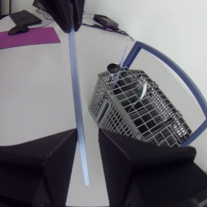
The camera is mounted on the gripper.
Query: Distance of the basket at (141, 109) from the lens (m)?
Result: 0.240 metres.
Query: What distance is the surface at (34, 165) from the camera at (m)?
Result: 0.038 metres.
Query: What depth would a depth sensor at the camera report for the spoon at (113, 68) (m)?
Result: 0.268 metres.
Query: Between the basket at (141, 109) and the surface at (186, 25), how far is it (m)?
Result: 0.644 metres.
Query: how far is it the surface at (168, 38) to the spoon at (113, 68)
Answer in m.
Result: 0.620 metres.
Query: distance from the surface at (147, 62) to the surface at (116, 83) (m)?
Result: 0.518 metres.
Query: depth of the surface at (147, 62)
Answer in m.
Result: 0.693 metres.
